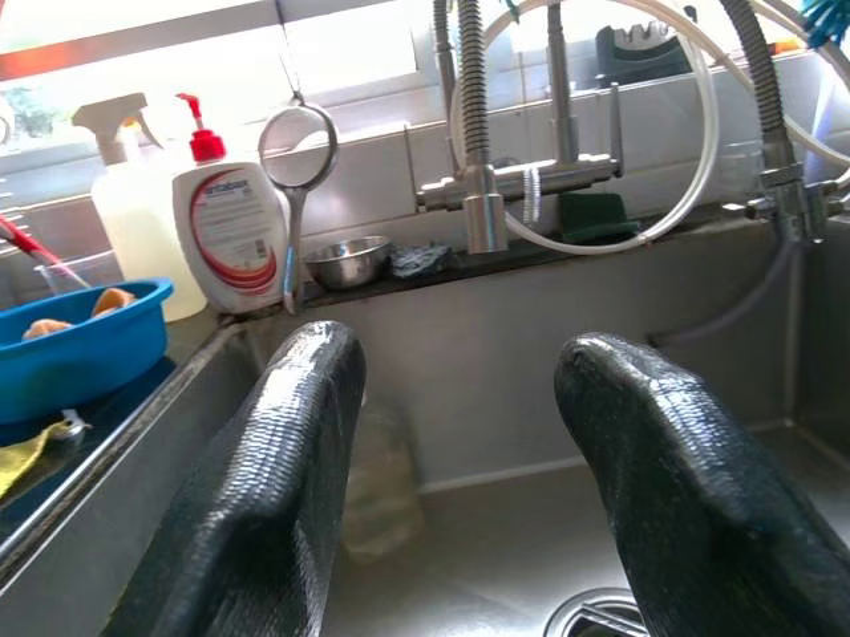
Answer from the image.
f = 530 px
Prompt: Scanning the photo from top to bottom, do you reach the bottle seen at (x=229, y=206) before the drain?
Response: yes

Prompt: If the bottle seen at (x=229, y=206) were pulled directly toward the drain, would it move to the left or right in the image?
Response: right

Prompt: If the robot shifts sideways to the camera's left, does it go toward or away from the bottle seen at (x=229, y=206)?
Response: toward

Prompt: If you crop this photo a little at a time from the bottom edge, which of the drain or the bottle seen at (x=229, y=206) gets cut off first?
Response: the drain

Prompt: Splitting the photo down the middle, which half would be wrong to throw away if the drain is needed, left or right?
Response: right

